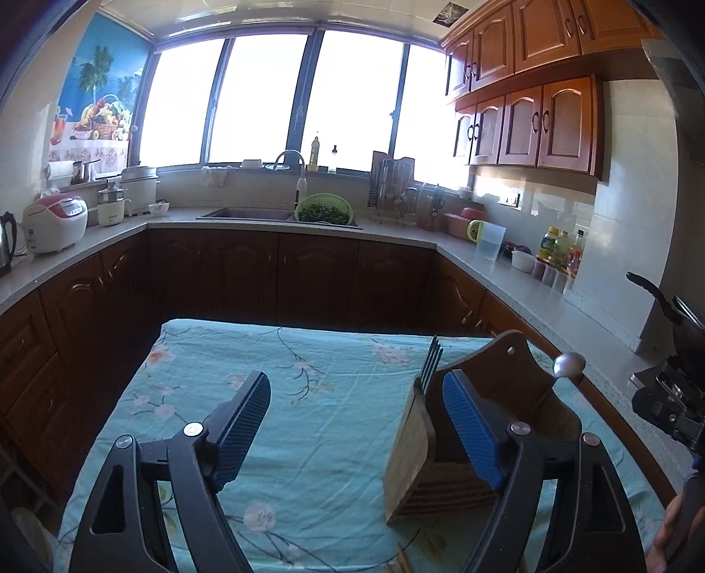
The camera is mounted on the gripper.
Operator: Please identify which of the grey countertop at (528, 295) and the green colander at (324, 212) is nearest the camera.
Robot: The grey countertop
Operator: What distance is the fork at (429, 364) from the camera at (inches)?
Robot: 7.0 inches
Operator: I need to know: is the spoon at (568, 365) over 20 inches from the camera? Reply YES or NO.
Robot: NO
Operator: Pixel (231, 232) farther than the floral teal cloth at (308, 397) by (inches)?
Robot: 29.0 inches
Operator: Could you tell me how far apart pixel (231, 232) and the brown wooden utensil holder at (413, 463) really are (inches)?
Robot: 45.9 inches
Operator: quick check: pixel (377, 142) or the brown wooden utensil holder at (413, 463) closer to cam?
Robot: The brown wooden utensil holder at (413, 463)
